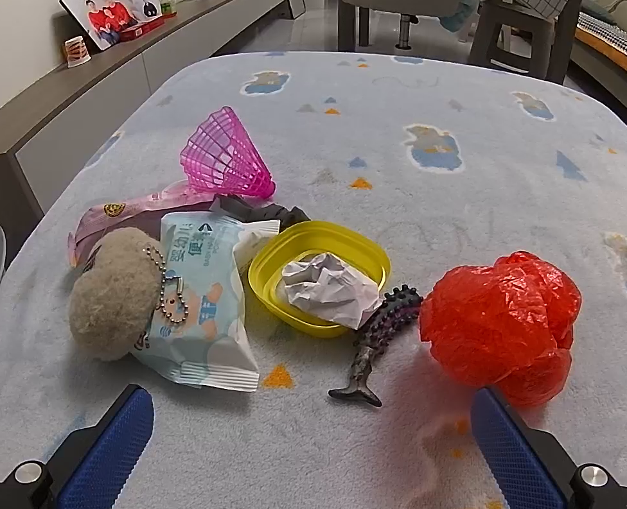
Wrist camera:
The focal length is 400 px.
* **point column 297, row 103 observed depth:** 417 mm.
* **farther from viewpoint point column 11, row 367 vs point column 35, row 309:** Point column 35, row 309.
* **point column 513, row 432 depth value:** 82 mm.
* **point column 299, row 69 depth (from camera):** 501 mm.
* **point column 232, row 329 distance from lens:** 182 mm.
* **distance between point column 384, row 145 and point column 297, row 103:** 126 mm.
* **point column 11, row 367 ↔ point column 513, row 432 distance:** 267 mm.
